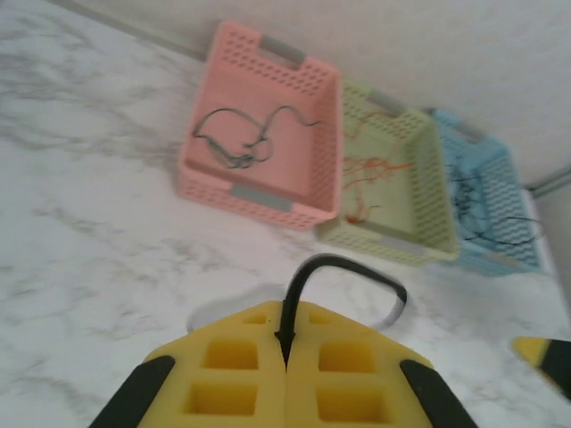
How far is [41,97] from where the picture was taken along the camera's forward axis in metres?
0.445

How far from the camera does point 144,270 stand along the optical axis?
1.339 ft

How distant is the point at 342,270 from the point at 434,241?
170mm

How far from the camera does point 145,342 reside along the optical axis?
377 mm

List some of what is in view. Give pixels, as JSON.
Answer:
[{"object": "black cable", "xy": [332, 259]}]

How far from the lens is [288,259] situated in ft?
1.627

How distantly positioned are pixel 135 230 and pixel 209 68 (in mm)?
240

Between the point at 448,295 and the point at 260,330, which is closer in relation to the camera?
the point at 260,330

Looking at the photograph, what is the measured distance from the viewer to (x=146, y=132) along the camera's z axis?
48.7 cm

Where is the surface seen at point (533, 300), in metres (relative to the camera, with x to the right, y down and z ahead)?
(0.500, 0.174, 0.689)

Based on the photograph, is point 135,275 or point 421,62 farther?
point 421,62

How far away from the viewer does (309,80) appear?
59.9cm

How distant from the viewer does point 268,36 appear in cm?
57.0

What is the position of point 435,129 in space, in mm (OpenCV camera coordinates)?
(281, -154, 640)

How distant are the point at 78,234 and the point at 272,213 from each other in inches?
9.17

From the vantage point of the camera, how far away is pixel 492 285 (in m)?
0.654

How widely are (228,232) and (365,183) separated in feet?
0.903

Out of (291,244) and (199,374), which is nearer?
(199,374)
